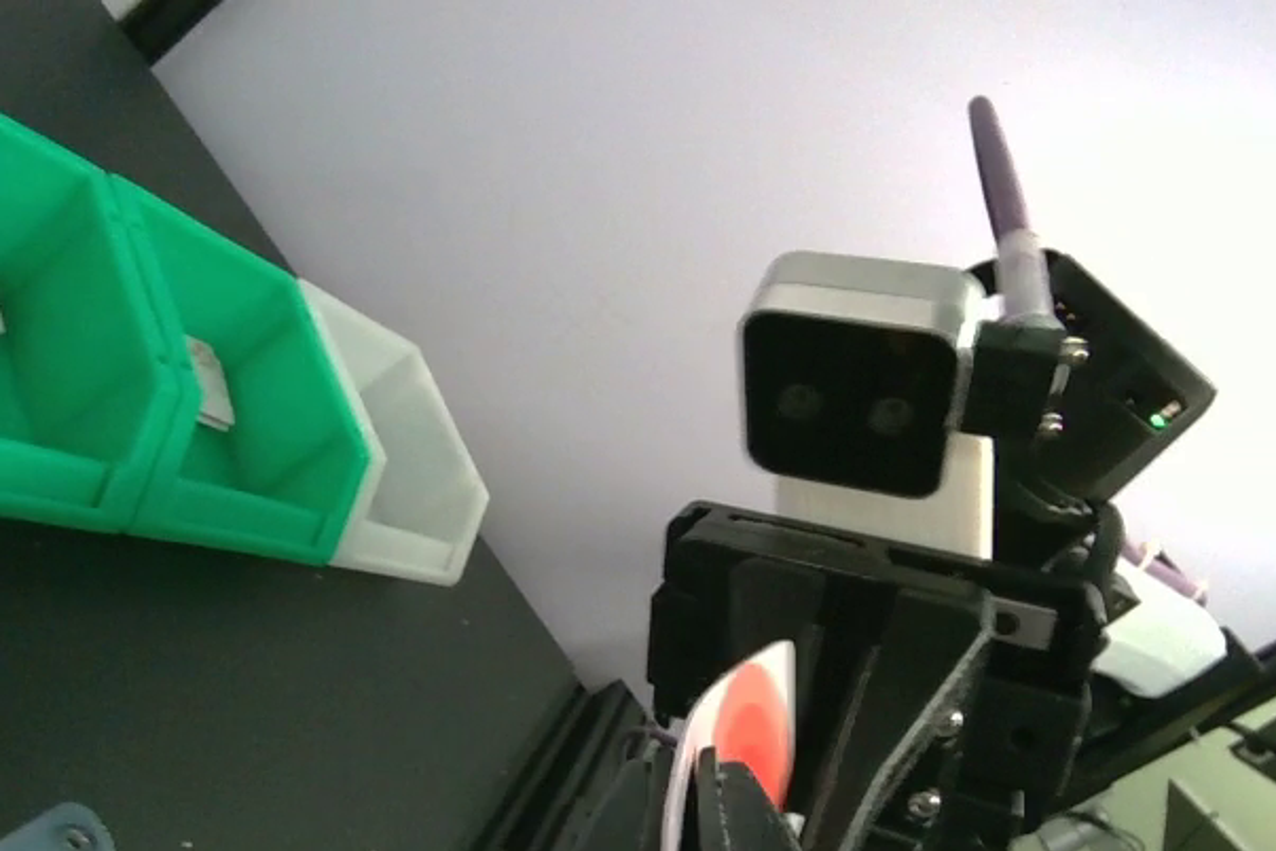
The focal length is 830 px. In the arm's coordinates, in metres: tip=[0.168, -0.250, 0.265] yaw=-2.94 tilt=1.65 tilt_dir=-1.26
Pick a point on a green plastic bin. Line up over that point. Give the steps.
Green plastic bin: pixel (92, 392)
Where the gripper would land: below the picture
Gap right in the picture ~ -0.156 m
Gap up in the picture ~ 0.276 m
Picture right, in the arm's axes = (cos(yaw), sin(yaw)) = (cos(-2.94), sin(-2.94)) = (-0.980, -0.200)
Picture up, in the arm's axes = (-sin(yaw), cos(yaw)) = (0.200, -0.980)
Move = gap right * picture right + gap up * picture up = -0.156 * (-0.980, -0.200) + 0.276 * (0.200, -0.980) = (0.208, -0.239) m
Target = tip + move = (0.168, -0.250) + (0.208, -0.239) = (0.376, -0.489) m
Length of the move = sqrt(0.208**2 + (-0.239)**2) = 0.317 m
Lined up already (within 0.02 m)? 0.317 >= 0.02, so no
